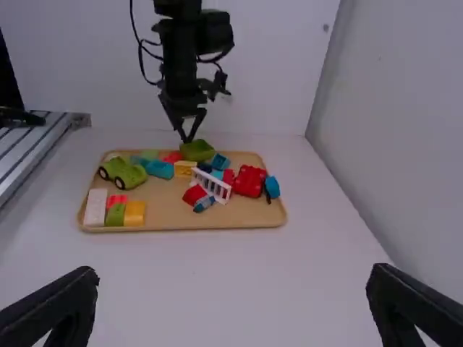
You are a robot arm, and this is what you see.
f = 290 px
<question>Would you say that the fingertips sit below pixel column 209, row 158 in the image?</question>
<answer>Yes.</answer>
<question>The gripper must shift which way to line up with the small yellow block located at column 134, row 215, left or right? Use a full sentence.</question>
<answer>Aligning the TCP with the small yellow block located at column 134, row 215 requires a shift to the left.</answer>
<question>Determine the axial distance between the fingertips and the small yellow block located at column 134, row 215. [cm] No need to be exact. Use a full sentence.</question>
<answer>Along the gripper's pointing direction, the small yellow block located at column 134, row 215 lies ahead of the fingertips by 34 cm.</answer>
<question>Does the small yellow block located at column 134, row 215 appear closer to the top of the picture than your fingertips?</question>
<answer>Yes.</answer>
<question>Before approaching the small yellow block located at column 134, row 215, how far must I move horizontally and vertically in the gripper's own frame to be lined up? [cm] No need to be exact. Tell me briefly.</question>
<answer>Shift 17 cm to the left and 20 cm down.</answer>
